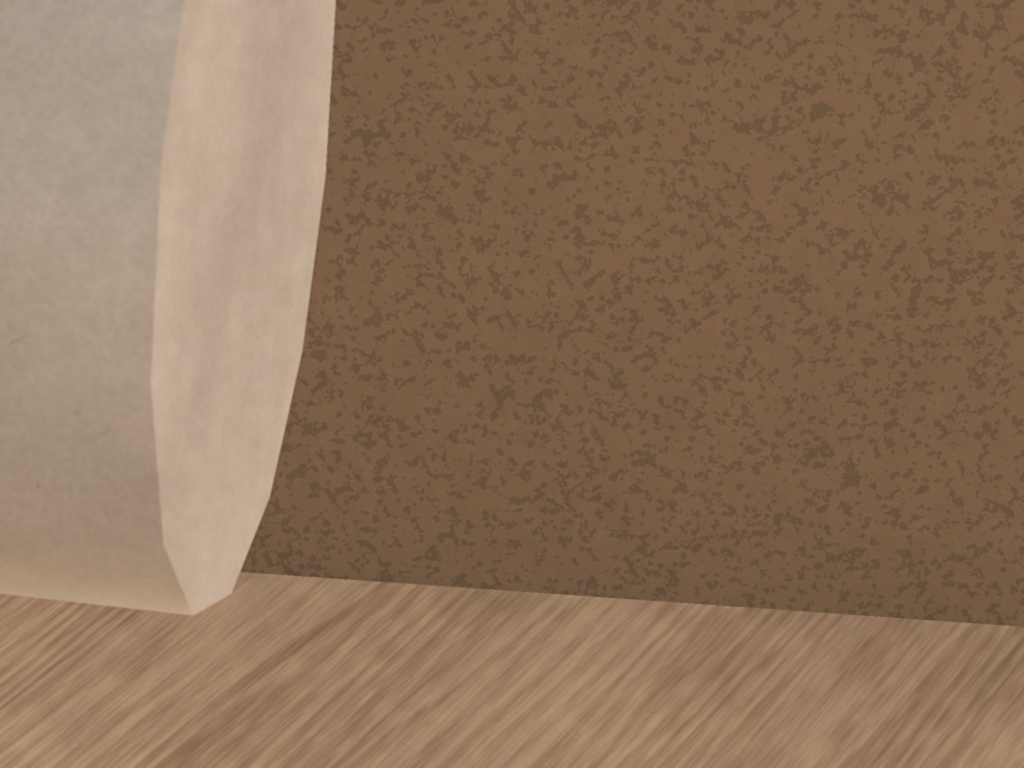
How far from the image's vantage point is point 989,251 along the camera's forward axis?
2.518 ft

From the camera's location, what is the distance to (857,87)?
0.75m

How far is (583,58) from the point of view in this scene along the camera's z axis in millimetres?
752

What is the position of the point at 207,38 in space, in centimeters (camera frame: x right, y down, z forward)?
(-3.3, -3.7, 37.2)

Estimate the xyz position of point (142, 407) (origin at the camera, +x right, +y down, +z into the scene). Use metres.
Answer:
(-0.039, 0.002, 0.364)

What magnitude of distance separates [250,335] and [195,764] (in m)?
0.34

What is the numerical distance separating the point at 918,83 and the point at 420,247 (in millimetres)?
117

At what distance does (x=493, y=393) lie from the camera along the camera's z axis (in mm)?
792

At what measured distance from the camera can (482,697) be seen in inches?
30.56

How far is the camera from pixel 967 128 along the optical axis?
754 mm

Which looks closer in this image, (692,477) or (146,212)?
(146,212)

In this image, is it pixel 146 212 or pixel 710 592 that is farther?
pixel 710 592

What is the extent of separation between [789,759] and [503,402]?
10.6 centimetres

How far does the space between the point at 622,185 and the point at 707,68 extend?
0.111 feet

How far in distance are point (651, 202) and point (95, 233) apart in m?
0.42

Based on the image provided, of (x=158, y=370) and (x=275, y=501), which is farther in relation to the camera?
(x=275, y=501)

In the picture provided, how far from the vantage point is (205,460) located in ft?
1.30

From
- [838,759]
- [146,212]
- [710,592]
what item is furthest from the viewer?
[710,592]

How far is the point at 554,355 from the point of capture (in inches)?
30.96

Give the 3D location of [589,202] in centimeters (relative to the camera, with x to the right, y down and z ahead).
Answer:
(1.7, -4.0, 76.8)

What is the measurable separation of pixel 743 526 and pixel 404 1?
5.93 inches

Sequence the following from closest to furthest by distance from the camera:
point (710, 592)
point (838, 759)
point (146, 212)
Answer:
point (146, 212), point (838, 759), point (710, 592)

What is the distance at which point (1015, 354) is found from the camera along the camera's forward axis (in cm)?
77.9
